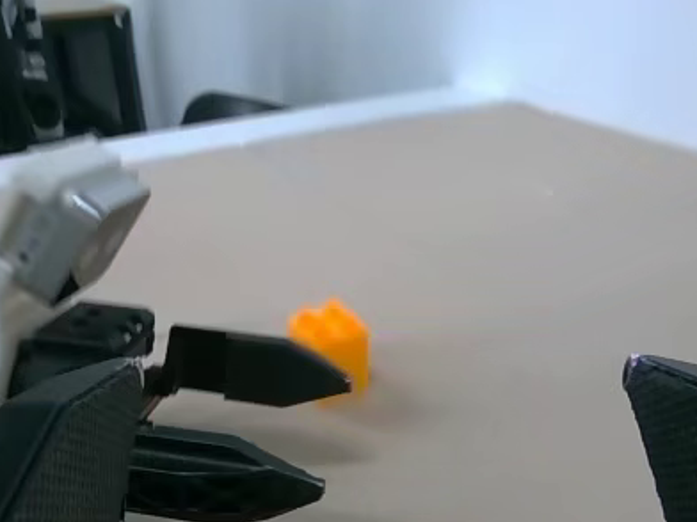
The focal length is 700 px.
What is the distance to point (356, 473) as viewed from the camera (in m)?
0.301

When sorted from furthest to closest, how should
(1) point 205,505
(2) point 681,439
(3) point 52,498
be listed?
(1) point 205,505, (2) point 681,439, (3) point 52,498

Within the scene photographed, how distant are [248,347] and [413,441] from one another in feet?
0.315

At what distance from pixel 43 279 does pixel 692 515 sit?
0.189 metres

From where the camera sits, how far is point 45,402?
7.4 centimetres

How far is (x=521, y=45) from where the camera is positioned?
2.901 ft

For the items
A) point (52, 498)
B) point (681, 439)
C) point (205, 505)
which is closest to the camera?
point (52, 498)

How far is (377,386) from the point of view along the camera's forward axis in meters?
0.359

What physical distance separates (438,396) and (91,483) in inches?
11.28

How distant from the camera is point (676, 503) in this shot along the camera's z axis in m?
0.090

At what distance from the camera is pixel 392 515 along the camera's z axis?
0.908 feet

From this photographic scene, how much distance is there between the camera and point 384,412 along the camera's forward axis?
1.116ft

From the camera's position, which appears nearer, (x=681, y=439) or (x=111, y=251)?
(x=681, y=439)

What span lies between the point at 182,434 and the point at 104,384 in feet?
0.470

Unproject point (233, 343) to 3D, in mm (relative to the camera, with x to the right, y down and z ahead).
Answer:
(-45, 33, 275)

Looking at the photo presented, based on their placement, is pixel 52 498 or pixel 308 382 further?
pixel 308 382

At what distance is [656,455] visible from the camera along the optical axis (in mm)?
95

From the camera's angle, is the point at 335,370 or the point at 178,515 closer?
the point at 178,515

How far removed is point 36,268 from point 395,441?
178 millimetres

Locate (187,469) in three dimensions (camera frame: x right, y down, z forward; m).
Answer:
(-0.048, 0.063, 0.206)

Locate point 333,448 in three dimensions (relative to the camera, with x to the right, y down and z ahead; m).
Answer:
(-0.007, 0.085, 0.316)

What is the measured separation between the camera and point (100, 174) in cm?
21.9
